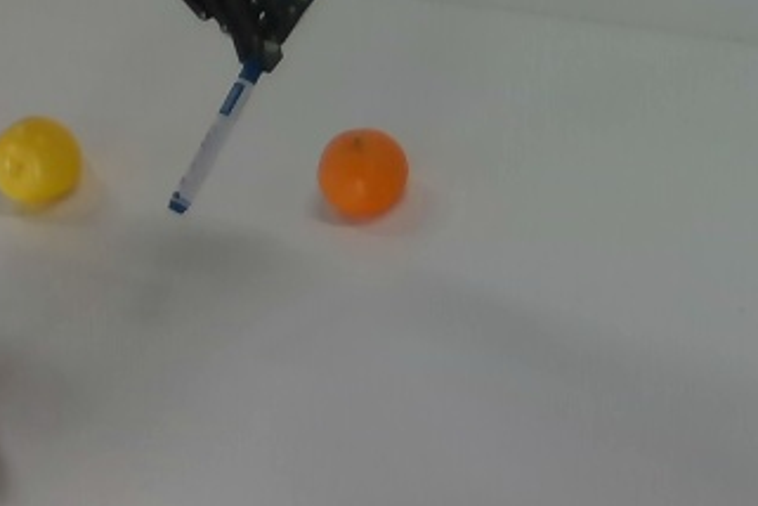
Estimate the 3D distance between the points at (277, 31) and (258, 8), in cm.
2.2
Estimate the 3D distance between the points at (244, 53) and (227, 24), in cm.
3.4
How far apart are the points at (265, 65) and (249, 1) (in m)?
0.076
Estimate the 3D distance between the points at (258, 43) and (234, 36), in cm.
2.2
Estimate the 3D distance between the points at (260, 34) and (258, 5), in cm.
2.4
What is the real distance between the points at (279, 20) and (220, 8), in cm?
5.1
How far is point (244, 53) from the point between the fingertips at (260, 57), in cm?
1.5
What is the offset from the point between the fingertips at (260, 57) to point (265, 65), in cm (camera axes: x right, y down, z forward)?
0.7, 0.6, -1.6
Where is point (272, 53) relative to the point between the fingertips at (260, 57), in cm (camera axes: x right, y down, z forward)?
1.4, -0.3, -2.5
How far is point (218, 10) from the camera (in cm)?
107.3
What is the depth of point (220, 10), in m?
1.072
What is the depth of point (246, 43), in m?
1.117
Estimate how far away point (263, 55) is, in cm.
110.3
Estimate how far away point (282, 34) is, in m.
1.067
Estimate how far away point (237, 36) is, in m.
1.102
